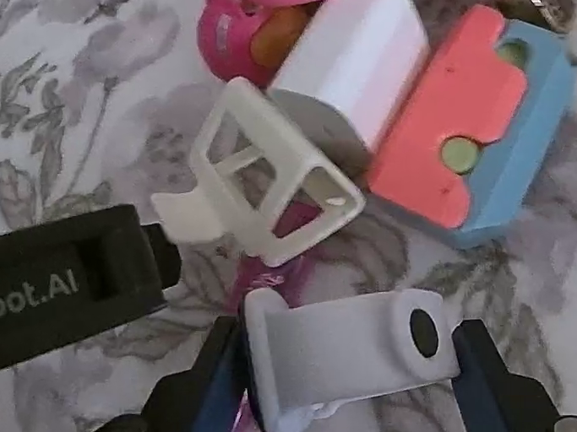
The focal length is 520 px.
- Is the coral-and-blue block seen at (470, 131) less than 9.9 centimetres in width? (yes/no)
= Yes.
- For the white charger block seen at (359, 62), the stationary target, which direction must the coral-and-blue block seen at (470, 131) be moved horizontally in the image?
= left
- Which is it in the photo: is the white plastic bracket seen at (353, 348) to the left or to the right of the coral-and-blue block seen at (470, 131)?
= left
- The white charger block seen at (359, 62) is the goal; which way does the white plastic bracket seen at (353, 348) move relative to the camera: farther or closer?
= farther
